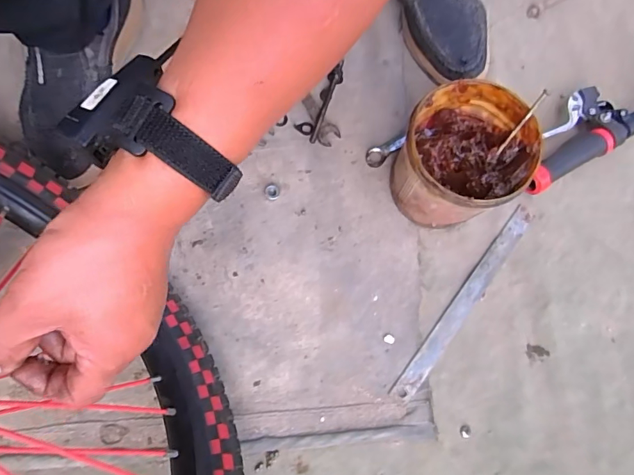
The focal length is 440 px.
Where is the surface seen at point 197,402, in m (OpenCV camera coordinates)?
(-0.107, 0.148, 0.392)

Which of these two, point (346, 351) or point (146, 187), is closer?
point (146, 187)

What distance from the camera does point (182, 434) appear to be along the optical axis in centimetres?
37.3

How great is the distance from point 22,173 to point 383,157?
0.374 metres

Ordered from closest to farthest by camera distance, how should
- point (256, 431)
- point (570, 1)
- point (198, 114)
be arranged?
1. point (198, 114)
2. point (256, 431)
3. point (570, 1)

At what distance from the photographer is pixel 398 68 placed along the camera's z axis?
56.0 cm

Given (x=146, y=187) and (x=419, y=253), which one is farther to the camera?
(x=419, y=253)

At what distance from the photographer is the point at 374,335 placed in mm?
477

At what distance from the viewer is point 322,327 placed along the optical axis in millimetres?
479

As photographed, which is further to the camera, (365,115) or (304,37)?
(365,115)

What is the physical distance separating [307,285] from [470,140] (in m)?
0.230

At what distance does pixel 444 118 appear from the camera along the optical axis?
1.504ft

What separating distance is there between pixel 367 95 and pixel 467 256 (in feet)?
0.769

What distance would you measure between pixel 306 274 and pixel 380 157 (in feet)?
0.560

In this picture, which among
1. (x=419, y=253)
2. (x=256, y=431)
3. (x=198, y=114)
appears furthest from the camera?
(x=419, y=253)

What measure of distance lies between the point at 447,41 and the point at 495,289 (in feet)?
1.001

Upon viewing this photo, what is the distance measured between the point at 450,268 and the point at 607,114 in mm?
262

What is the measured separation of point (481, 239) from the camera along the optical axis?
0.516 metres

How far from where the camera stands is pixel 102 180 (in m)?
0.225

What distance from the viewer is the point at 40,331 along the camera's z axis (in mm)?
218

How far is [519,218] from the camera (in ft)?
1.708

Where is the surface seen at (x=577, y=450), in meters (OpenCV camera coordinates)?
(0.266, 0.218, 0.447)

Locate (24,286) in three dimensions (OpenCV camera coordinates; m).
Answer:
(-0.143, 0.024, 0.213)
